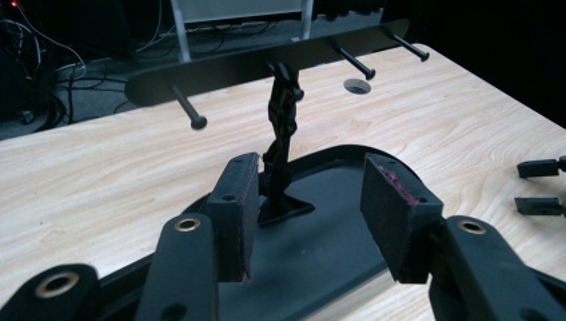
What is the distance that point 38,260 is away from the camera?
28.3 cm

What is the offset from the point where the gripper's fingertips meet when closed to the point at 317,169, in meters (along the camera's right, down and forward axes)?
(0.034, 0.003, 0.266)

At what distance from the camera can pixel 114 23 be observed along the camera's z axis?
131.9 cm

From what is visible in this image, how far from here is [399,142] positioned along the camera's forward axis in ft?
1.409

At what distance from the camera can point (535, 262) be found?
12.43 inches

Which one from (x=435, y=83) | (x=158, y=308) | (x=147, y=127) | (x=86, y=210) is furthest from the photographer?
(x=435, y=83)

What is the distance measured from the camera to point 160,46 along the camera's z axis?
1774 millimetres

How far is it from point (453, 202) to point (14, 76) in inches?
62.18

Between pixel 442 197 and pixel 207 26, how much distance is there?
6.515ft

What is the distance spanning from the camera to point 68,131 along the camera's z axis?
15.70 inches

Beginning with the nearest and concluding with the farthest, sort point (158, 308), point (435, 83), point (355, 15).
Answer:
point (158, 308) < point (435, 83) < point (355, 15)

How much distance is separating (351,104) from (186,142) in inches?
10.59

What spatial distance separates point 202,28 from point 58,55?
84.3 centimetres

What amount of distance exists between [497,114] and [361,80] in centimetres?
23.7

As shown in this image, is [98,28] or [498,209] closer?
[498,209]

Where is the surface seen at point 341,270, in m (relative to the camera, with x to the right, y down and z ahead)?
(0.059, 0.112, 0.294)

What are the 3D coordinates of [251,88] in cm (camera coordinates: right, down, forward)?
(-5.4, -12.2, 49.3)

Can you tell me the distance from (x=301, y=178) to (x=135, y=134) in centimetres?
24.0

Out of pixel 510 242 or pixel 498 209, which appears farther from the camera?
pixel 498 209

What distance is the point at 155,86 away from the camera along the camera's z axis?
0.548 ft

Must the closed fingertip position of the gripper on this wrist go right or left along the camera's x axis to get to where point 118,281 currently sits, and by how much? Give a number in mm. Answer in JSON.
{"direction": "left", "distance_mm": 44}

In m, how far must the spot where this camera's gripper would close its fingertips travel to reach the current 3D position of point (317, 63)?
0.145

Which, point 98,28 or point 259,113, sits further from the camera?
point 98,28

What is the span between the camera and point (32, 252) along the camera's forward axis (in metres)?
0.288

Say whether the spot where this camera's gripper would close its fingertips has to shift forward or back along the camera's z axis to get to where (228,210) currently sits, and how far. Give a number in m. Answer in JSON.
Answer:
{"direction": "back", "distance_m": 0.041}

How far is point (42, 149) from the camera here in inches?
14.79

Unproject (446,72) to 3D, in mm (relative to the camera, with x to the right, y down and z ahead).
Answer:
(324, -175, 572)
